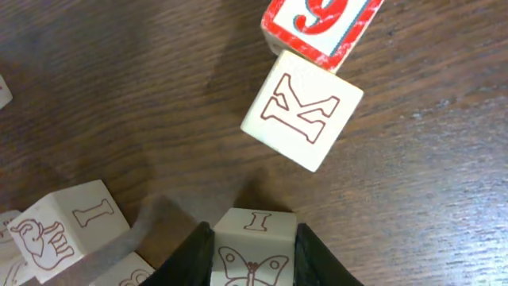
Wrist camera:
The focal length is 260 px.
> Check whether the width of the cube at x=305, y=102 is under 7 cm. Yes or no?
yes
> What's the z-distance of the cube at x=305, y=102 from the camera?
8.4 cm
